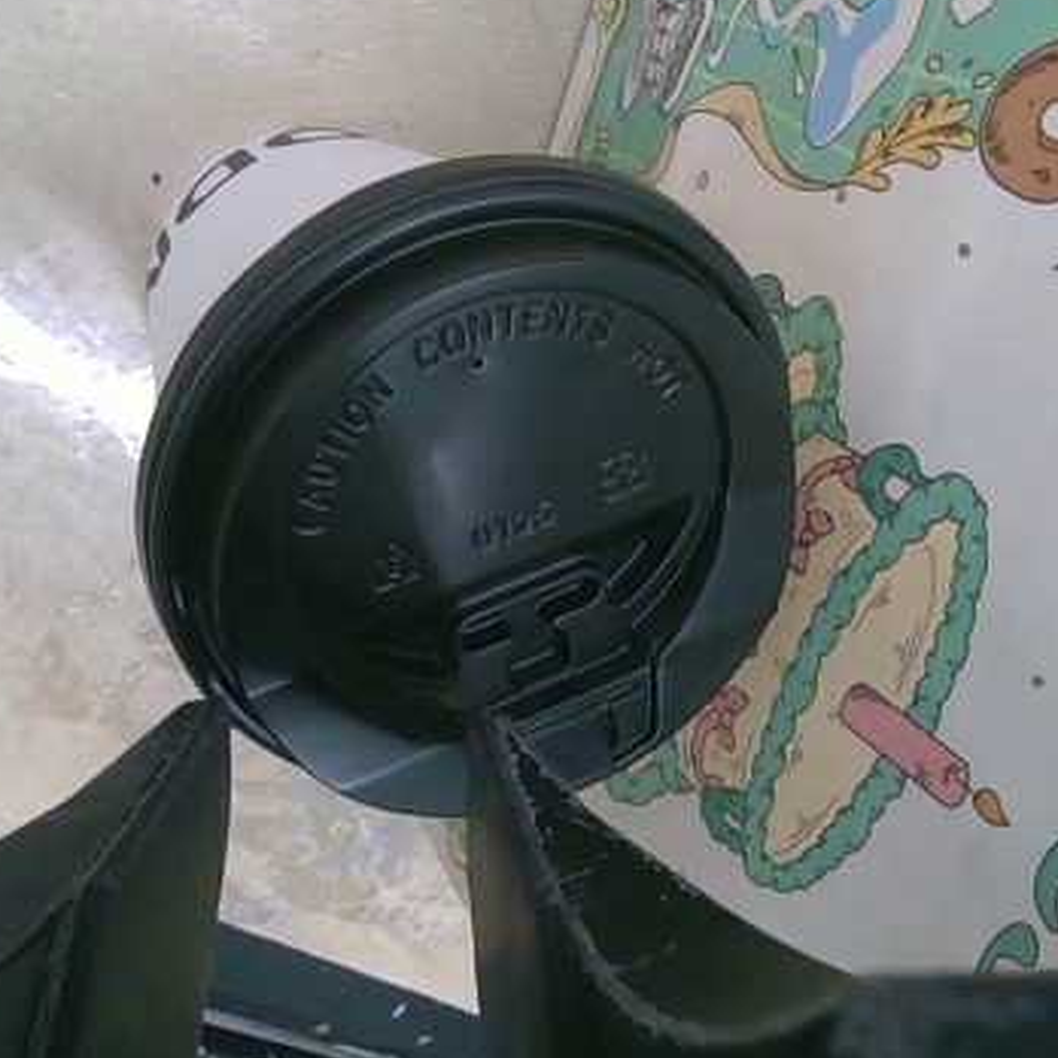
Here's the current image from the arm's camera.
the black lid measured width = 3.4 in.
